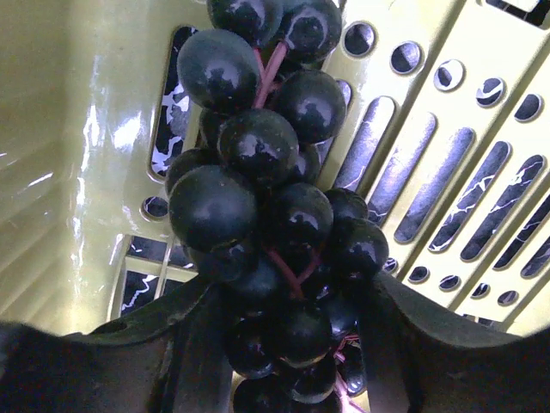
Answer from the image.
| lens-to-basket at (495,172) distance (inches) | 5.1 |
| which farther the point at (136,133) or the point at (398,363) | point at (136,133) |
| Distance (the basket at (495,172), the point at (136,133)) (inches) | 4.9 |
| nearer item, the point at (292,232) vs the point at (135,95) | point at (292,232) |
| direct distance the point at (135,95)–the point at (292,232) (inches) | 2.6 |
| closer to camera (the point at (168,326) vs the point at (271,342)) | point at (168,326) |
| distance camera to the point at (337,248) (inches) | 4.0 |
